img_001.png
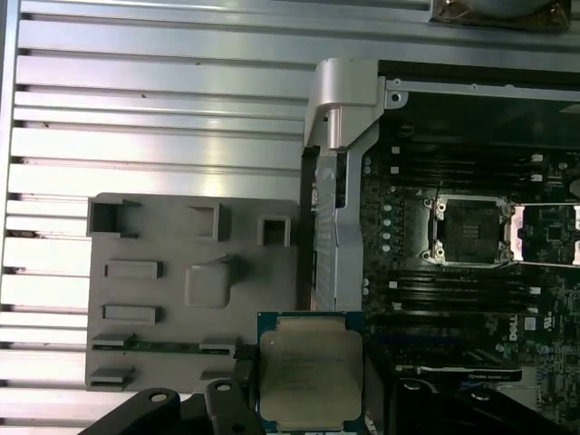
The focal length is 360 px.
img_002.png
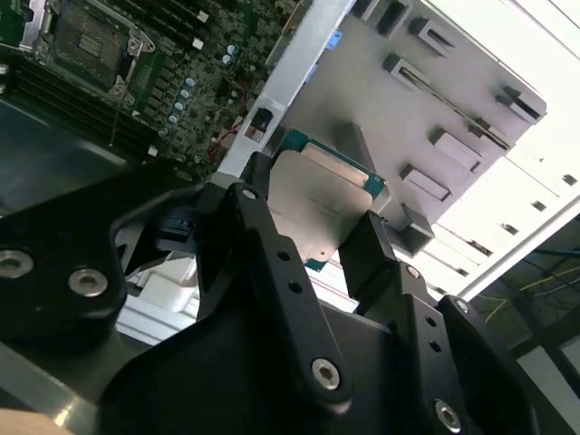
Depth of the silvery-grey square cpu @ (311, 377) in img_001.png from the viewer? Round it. Its depth is about 14 cm.
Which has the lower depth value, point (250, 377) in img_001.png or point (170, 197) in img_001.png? point (250, 377) in img_001.png
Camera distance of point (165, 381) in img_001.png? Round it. Close to 38 cm.
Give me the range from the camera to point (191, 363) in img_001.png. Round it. Somewhere near 38 cm.
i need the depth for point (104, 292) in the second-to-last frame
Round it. Roughly 37 cm.
